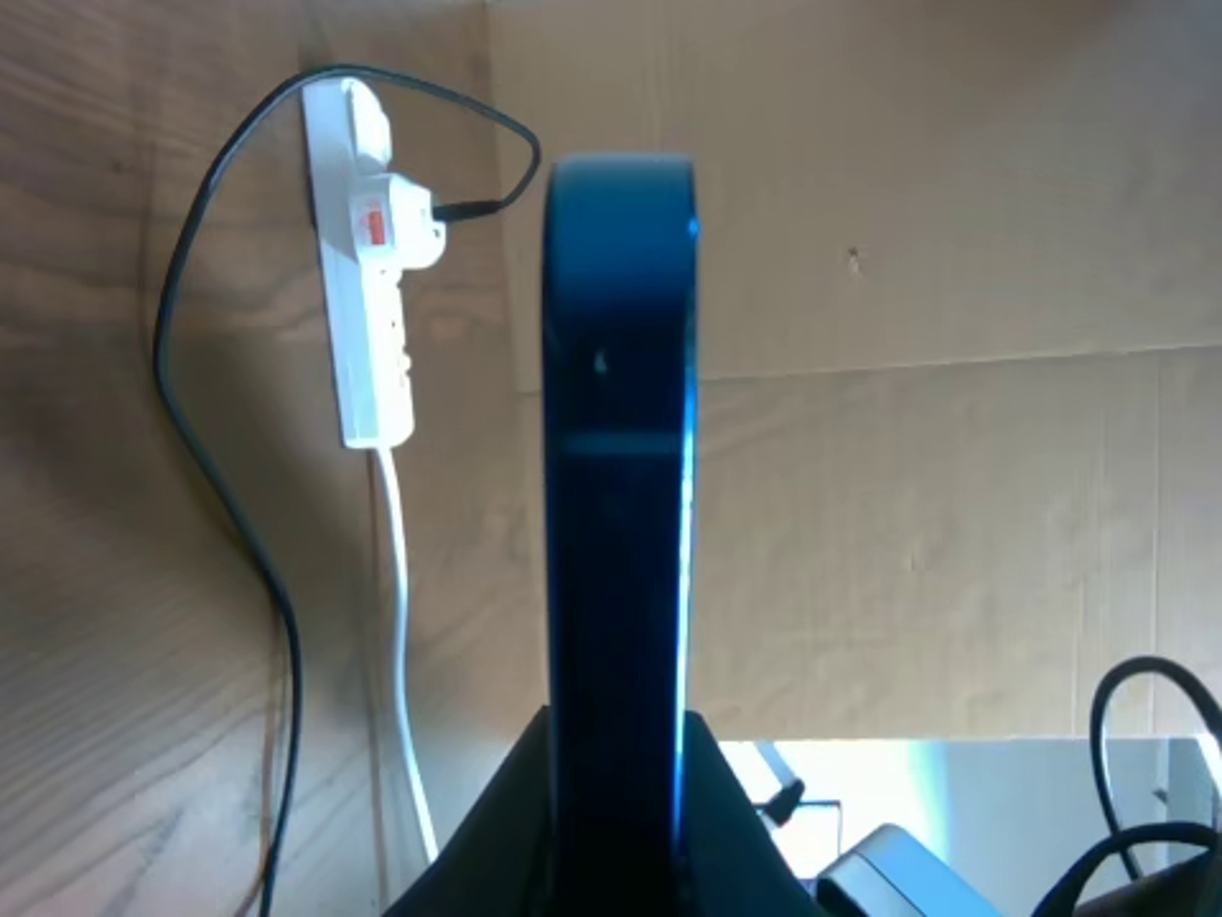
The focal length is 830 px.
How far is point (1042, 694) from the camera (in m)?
0.894
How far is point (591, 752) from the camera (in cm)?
6.5
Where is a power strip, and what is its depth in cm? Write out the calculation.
Location: (383, 240)
Opposite edges: (363, 83), (405, 440)
Apparent span = √((405 - 363)² + (440 - 83)²) = 359 px
True span ≈ 20.5 cm
Distance = focal length · true span / apparent span = 830 · 20.5 / 359 = 47.4 cm
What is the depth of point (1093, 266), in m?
0.824
